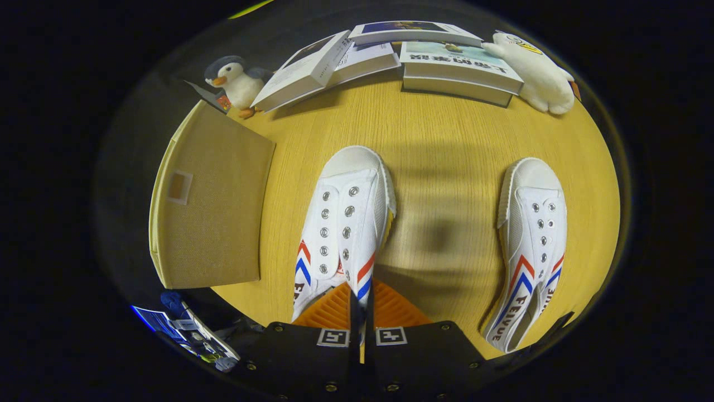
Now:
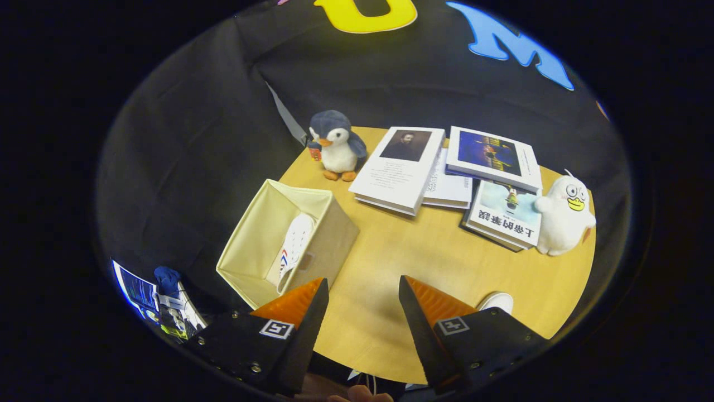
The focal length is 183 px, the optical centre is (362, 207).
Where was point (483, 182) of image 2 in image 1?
[405, 42]
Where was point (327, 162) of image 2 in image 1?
[233, 101]
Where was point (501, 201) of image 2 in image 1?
[438, 48]
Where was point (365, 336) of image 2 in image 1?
hidden
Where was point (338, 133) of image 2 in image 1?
[228, 67]
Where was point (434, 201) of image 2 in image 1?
[352, 74]
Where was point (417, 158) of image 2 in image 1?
[318, 50]
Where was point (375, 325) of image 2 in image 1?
hidden
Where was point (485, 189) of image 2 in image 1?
[410, 45]
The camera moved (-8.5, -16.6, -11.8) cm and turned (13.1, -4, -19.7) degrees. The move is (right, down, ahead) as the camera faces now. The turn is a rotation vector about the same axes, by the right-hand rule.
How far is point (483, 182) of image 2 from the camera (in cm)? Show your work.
Match in image 1: (405, 42)
Lens distortion: too large to triangulate
Estimated depth: about 34.1 cm
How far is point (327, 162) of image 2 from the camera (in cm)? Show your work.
Match in image 1: (233, 101)
Lens distortion: too large to triangulate
Estimated depth: about 49.6 cm
